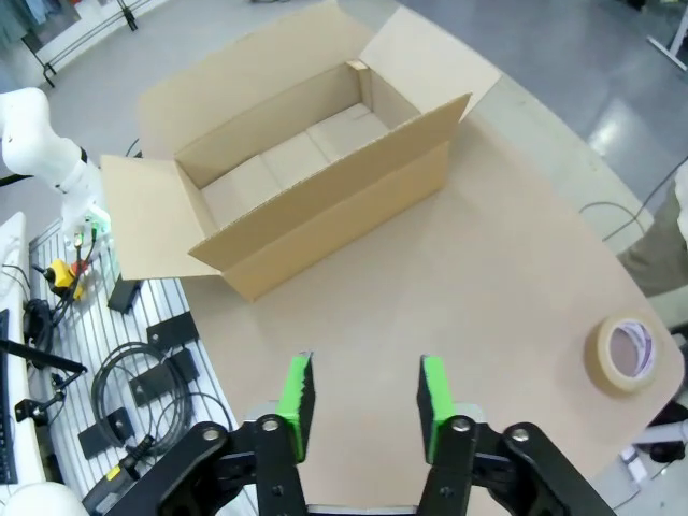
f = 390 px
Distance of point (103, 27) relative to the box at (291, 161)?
It's about 3.91 m.

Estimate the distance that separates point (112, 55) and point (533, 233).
About 3.77 m, straight-line.

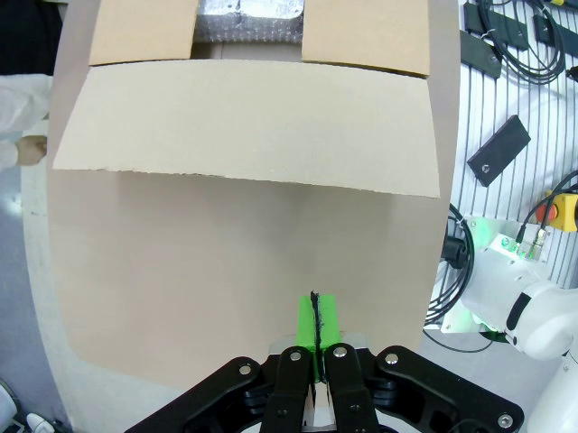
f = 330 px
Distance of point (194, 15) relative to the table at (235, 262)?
It's about 0.30 m.

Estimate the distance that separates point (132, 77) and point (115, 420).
About 2.16 m, straight-line.

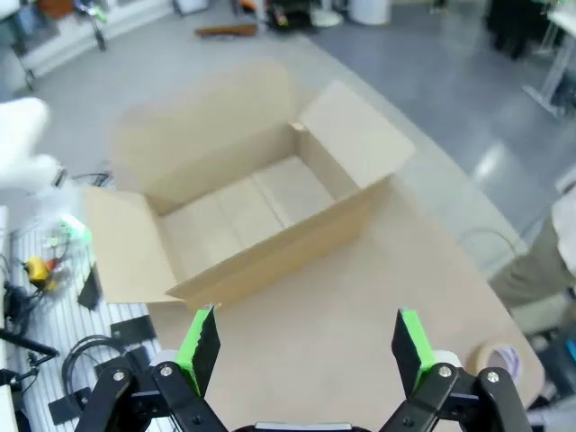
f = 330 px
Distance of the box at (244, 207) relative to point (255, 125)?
It's about 0.17 m.

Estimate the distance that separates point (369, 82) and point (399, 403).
About 2.37 m, straight-line.

